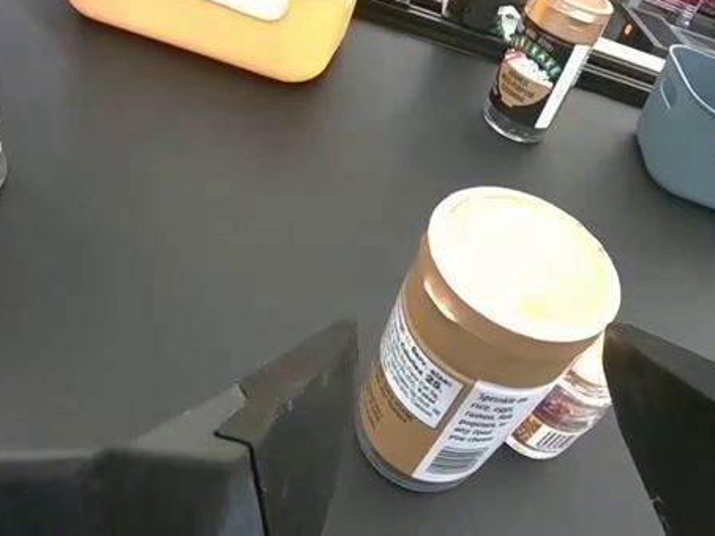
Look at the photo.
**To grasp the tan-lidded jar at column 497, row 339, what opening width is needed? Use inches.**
2.1 inches

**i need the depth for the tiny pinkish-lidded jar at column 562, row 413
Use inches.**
7.9 inches

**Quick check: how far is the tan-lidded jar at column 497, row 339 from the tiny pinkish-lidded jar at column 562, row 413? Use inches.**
3.6 inches

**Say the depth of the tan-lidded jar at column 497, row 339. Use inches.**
5.0 inches

